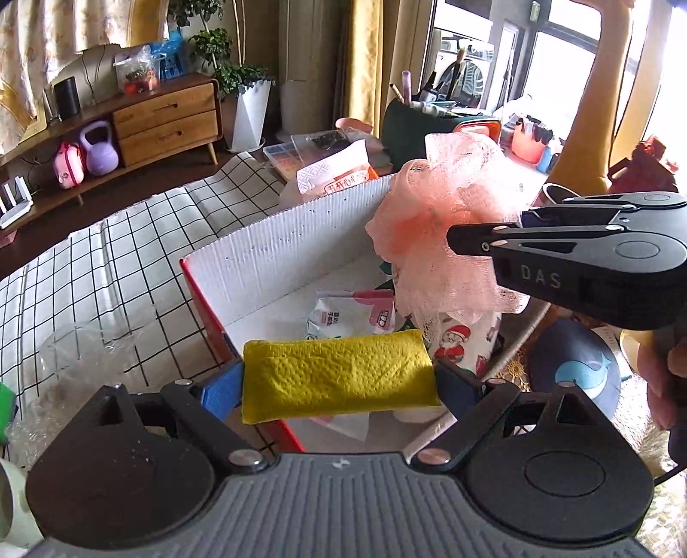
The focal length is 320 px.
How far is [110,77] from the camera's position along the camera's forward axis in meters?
1.07

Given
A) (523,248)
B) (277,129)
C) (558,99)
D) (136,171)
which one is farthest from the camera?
(558,99)

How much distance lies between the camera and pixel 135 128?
3.619 ft

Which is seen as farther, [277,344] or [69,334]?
[69,334]

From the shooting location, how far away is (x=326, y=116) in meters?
1.59

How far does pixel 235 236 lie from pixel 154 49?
1564mm

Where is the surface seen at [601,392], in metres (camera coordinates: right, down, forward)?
(0.293, 0.120, 0.256)

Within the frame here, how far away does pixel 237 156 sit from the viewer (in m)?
0.52

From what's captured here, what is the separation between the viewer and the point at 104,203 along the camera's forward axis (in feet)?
4.10

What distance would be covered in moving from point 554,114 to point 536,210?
2.87m

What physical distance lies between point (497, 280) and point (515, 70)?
288.9 centimetres

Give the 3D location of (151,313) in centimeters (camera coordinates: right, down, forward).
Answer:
(-21.4, 3.2, 31.9)

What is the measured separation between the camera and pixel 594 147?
0.68 m

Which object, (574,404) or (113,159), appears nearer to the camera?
(574,404)

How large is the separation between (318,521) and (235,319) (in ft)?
0.96

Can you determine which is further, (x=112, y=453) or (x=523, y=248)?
(x=523, y=248)

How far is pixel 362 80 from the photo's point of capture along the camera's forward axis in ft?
4.36

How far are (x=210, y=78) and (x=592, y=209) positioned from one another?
161.1 centimetres

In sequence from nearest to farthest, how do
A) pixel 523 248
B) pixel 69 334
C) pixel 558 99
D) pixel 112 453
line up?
pixel 112 453 < pixel 523 248 < pixel 69 334 < pixel 558 99

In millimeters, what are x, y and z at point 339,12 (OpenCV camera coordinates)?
(-3, -1329, 1142)

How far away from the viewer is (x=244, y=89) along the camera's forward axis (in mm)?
1294

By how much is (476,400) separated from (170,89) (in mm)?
1615

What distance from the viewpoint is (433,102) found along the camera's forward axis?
471 mm
